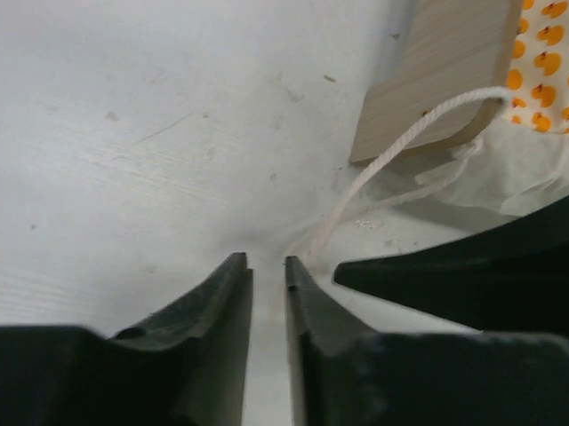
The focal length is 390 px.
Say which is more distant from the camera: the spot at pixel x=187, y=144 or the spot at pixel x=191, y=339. the spot at pixel x=187, y=144
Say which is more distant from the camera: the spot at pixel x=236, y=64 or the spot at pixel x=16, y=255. the spot at pixel x=236, y=64
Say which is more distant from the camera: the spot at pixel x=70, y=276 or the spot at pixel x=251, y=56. the spot at pixel x=251, y=56
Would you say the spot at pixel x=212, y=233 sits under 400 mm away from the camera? yes
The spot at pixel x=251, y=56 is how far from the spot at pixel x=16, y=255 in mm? 239 mm
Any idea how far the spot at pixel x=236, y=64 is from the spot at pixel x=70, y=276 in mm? 214 mm
